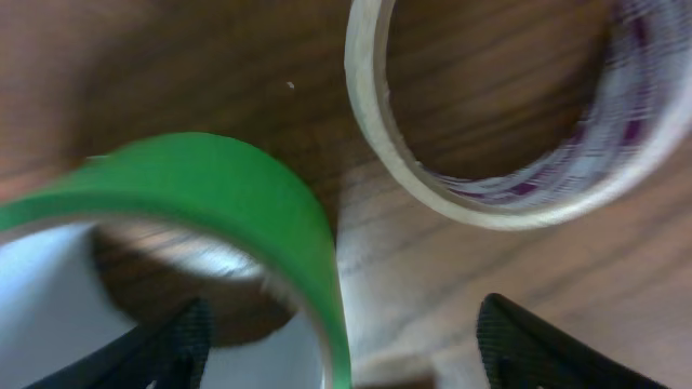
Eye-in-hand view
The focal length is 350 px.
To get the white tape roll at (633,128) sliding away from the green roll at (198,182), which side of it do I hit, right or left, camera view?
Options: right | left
left
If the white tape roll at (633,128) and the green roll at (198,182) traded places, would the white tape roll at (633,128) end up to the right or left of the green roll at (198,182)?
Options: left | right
left
